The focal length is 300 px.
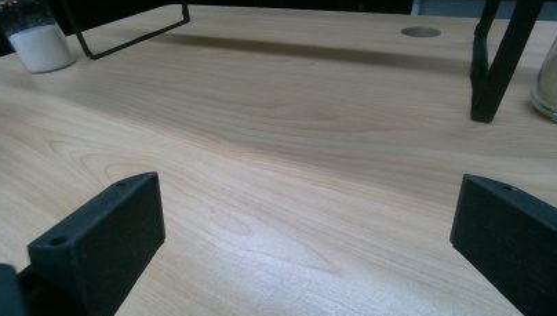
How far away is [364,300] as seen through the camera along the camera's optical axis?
0.136 metres

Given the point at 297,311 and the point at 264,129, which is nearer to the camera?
the point at 297,311

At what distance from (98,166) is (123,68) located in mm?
224

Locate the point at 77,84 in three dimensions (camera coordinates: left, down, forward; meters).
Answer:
(0.248, -0.091, 0.370)

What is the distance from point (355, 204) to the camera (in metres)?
0.184

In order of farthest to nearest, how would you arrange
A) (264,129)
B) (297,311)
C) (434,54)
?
1. (434,54)
2. (264,129)
3. (297,311)

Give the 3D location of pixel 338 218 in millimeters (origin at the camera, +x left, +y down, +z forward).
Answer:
(-35, 36, 175)

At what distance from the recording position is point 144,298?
0.471 ft

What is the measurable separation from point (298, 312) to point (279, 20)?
526 mm

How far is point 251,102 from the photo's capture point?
0.300 metres

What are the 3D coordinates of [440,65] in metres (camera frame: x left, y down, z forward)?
(-0.186, -0.106, 0.341)

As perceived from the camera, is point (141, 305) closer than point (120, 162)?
Yes

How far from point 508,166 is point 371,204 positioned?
103mm

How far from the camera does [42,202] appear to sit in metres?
0.205

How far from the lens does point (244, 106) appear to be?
29.4 cm

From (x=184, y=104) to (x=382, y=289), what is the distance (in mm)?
252

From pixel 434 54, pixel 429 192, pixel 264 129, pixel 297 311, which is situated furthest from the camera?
pixel 434 54

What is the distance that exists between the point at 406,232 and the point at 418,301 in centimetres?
3.9

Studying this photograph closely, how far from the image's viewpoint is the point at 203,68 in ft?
1.261

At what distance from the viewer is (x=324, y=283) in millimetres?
144

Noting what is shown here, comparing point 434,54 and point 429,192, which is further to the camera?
point 434,54

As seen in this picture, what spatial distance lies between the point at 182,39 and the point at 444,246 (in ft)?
1.588

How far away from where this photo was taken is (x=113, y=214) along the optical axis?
0.219 feet
